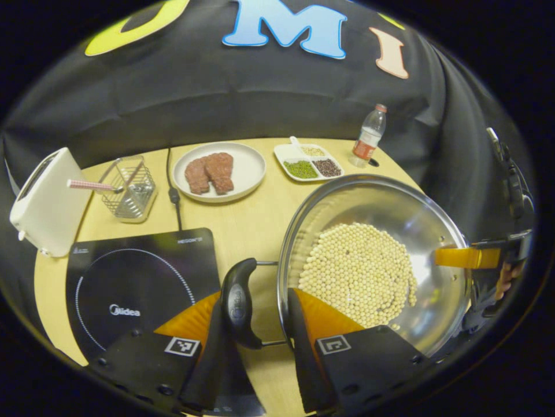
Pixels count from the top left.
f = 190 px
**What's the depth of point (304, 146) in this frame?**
0.508 meters

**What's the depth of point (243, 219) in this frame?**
0.330 meters

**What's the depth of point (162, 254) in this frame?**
0.208 meters

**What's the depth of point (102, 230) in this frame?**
0.247 meters

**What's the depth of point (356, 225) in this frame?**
0.249 meters

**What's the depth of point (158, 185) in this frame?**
0.358 meters

